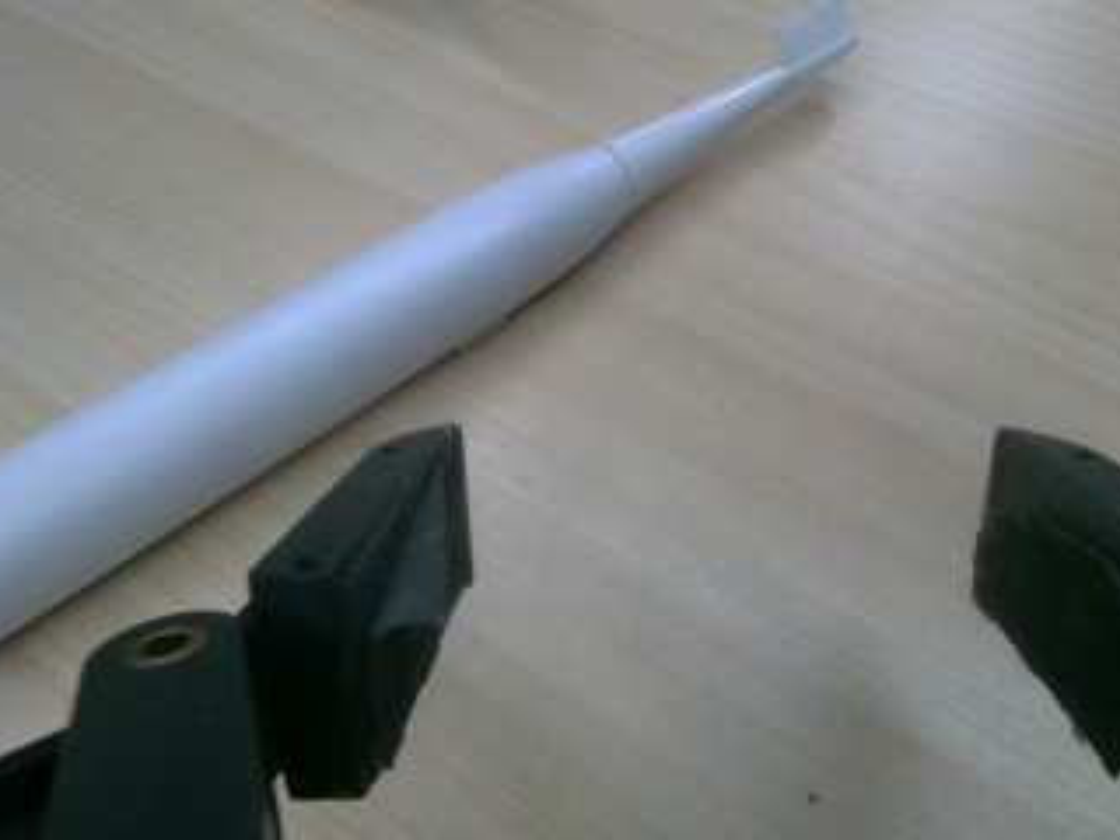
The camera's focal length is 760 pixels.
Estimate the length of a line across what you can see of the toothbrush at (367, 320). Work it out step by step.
Physical size ≈ 2.4 cm
Endpoints: (336, 269), (401, 377)
Size in the image = √((401 − 336)² + (377 − 269)²) = 126 px
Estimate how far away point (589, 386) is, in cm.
16.2
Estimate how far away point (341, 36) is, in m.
0.219
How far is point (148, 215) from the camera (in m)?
0.182
